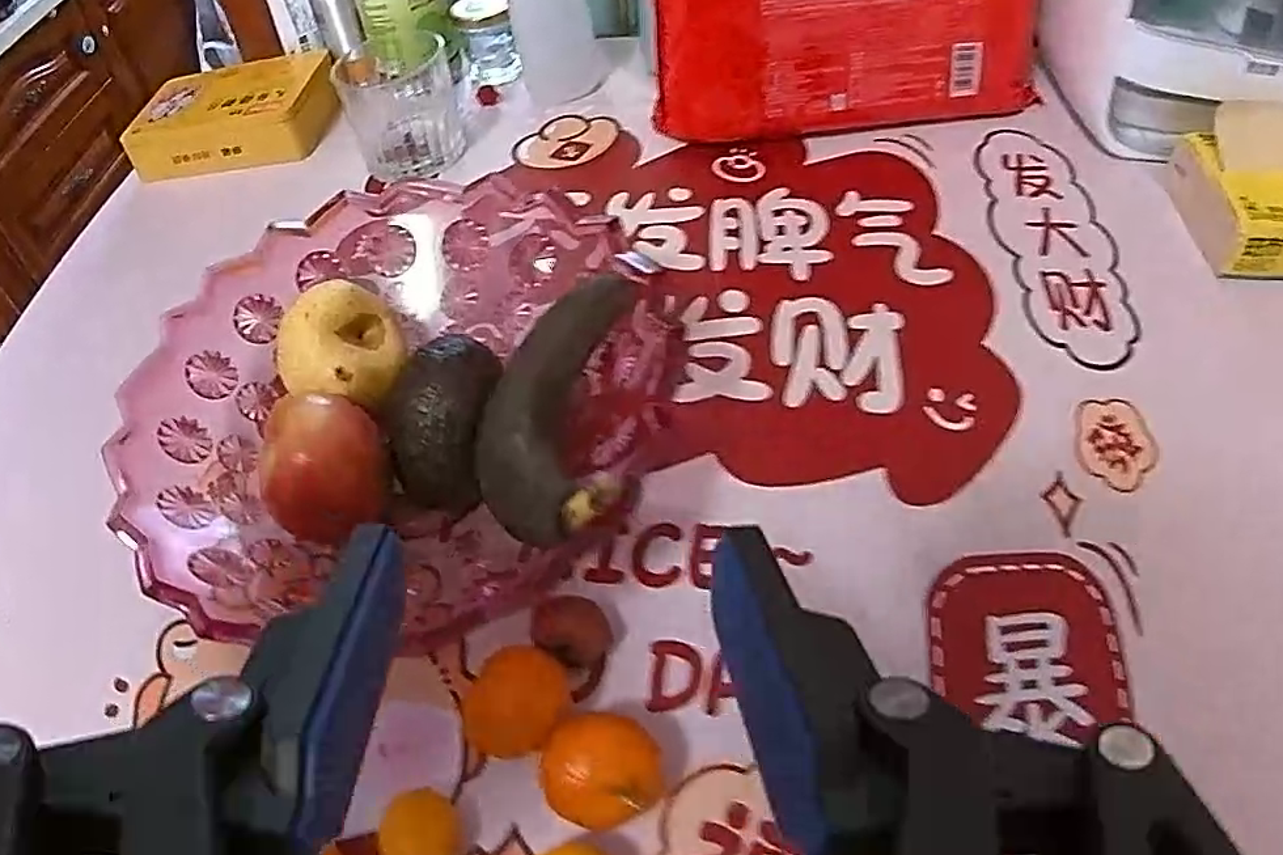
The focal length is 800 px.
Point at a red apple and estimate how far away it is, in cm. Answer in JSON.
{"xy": [325, 453], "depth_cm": 32.9}
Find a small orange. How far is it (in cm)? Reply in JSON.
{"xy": [601, 766], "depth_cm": 24.9}
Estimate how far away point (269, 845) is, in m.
0.060
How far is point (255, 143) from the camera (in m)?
0.601
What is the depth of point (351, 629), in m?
0.090
